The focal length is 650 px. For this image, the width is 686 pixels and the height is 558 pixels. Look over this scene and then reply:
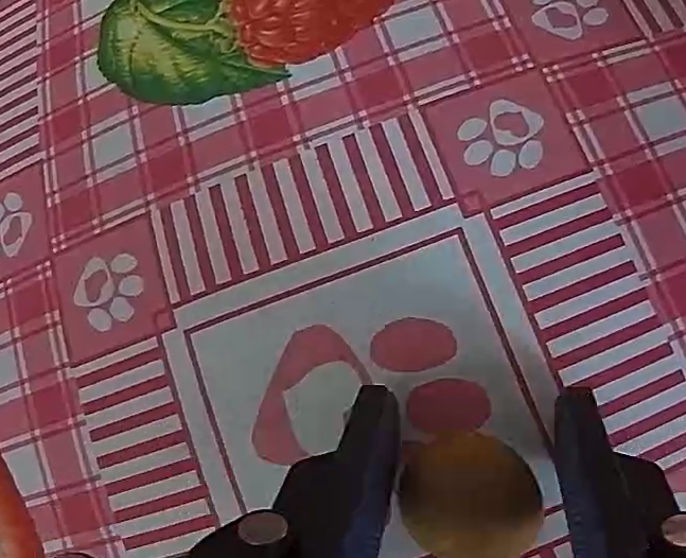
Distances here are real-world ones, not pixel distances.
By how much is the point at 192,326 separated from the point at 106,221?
0.117ft

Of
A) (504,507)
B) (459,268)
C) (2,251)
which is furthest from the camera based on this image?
(2,251)

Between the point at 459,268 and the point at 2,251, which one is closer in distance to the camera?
the point at 459,268

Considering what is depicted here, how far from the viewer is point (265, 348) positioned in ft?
0.448

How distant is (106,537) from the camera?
0.134 meters

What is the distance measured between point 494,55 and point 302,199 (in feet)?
0.182

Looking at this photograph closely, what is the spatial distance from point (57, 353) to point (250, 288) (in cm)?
5.2

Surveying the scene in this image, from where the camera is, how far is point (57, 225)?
15.5cm

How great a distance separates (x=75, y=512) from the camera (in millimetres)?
136

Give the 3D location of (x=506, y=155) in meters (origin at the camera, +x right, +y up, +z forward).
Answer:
(0.035, 0.027, 0.136)

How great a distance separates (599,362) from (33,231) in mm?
138

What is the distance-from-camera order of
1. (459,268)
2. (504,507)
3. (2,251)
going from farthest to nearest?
(2,251) → (459,268) → (504,507)

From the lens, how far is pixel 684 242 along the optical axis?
0.124 metres

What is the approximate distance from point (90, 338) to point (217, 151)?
53 millimetres

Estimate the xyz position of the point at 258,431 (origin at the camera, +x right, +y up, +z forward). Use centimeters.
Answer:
(-1.8, -3.1, 13.3)

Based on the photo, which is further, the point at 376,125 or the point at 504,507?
the point at 376,125

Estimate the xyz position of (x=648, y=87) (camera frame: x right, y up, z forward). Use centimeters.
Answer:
(6.9, 4.4, 13.4)

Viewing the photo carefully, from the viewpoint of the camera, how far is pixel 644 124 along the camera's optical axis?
0.434 feet

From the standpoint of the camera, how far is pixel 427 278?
0.438 ft

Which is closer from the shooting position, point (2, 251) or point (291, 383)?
point (291, 383)

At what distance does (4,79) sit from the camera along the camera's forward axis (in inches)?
6.77

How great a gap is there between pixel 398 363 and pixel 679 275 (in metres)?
0.061

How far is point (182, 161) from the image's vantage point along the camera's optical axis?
151 mm
